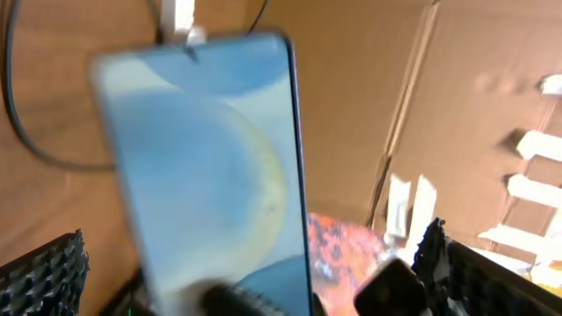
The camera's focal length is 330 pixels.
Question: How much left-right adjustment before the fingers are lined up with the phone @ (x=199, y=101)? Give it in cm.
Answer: left by 2

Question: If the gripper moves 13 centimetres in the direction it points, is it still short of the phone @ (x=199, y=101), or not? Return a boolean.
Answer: False

